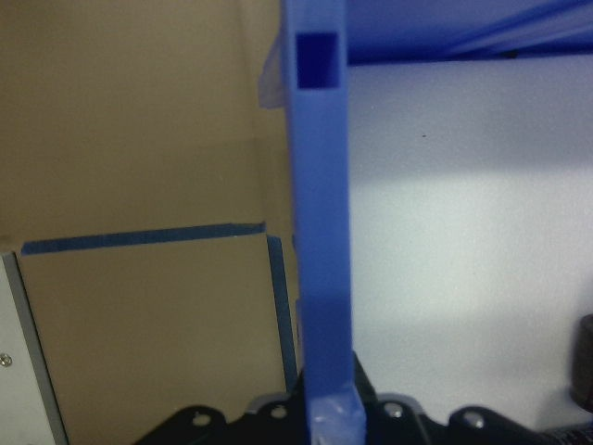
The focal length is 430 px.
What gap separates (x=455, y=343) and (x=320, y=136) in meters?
0.284

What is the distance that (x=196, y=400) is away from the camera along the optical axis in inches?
13.30

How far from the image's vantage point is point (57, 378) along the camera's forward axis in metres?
0.335

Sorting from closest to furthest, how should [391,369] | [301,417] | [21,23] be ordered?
[301,417], [21,23], [391,369]

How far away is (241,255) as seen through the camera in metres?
0.310

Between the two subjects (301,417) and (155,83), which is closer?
(301,417)

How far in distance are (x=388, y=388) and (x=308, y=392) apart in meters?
0.255

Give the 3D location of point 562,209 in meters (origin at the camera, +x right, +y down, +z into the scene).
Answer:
(0.182, -0.009, 0.297)

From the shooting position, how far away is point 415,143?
0.282 metres

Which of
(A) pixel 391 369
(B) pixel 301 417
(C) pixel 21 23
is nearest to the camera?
(B) pixel 301 417

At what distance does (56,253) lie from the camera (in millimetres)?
312

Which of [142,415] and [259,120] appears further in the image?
[142,415]

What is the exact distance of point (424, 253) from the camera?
0.306 metres

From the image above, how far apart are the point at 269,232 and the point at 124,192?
105mm

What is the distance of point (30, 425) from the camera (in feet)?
1.115

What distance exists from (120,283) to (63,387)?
0.103 meters

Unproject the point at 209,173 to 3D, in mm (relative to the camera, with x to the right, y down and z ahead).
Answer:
(-63, -33, 297)

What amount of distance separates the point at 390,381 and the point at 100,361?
0.225 meters

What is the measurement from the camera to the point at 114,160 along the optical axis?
0.295 meters

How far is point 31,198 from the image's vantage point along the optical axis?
30.2cm

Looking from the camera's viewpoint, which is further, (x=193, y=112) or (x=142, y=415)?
(x=142, y=415)

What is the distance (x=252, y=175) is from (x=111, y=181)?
0.322 ft

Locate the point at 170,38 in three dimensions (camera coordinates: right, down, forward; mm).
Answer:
(-83, -117, 274)
